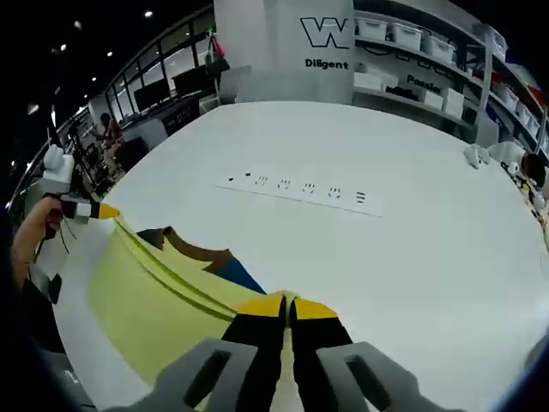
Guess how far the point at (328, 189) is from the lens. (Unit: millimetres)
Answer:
Approximately 286 mm.
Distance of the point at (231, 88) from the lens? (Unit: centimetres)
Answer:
Looks like 167.2 cm.
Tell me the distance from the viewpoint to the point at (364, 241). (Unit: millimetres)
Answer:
216 mm.
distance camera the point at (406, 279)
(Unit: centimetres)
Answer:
Roughly 17.3 cm.
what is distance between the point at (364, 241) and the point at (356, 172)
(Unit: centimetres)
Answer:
~15.4 cm
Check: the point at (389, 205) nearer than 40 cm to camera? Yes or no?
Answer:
yes
